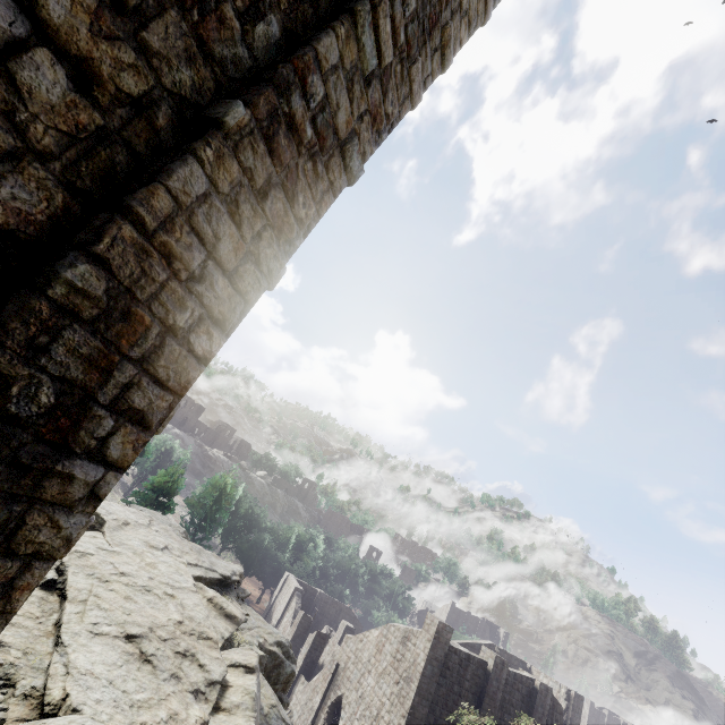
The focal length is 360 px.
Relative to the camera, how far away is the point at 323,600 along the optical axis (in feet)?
157

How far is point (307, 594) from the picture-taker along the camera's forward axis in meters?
47.4

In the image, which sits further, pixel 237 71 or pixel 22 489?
pixel 237 71

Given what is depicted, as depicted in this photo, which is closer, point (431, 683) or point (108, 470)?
point (108, 470)

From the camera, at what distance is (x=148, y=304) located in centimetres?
254

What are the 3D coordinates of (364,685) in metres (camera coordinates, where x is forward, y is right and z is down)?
(25.36, 0.12, 22.63)

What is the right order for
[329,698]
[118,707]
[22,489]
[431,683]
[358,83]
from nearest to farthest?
[22,489], [358,83], [118,707], [431,683], [329,698]

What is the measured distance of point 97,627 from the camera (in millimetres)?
6293

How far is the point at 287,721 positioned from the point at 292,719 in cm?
2866

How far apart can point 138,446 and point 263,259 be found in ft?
6.19

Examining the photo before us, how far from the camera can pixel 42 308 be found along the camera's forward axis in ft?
6.61

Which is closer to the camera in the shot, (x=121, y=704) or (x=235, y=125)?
(x=235, y=125)

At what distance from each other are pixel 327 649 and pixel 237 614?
38.1 meters

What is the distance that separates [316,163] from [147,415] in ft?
9.20

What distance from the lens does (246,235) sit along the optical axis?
3.12m

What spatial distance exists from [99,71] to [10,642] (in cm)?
787

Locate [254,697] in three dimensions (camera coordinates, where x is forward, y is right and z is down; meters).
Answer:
(6.91, -2.06, 6.38)

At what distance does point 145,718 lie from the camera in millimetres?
5148

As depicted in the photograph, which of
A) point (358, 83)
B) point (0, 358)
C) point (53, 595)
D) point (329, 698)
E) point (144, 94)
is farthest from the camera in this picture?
point (329, 698)

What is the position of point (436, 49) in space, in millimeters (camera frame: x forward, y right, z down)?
(4891, 1001, -4226)

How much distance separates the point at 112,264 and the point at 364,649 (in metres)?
33.7

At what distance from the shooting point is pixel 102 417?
8.15 feet

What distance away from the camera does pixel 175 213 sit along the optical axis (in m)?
2.52
